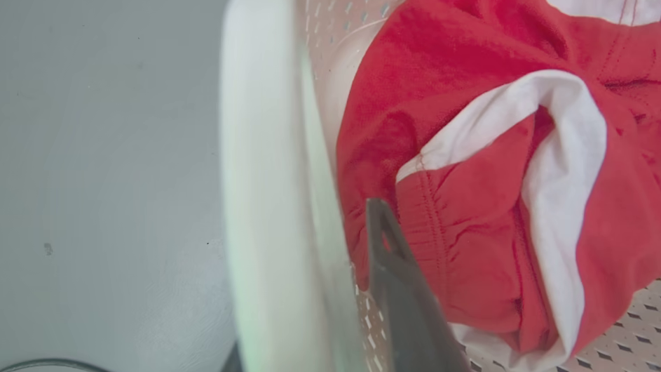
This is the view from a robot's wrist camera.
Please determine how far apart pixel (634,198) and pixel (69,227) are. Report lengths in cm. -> about 51.0 centimetres
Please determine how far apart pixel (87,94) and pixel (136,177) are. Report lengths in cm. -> about 11.6 centimetres
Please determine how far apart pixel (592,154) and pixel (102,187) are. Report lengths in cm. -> about 45.3 centimetres
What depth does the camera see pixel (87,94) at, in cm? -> about 41.0 centimetres
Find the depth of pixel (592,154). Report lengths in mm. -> about 166 millimetres
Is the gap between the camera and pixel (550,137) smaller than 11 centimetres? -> no
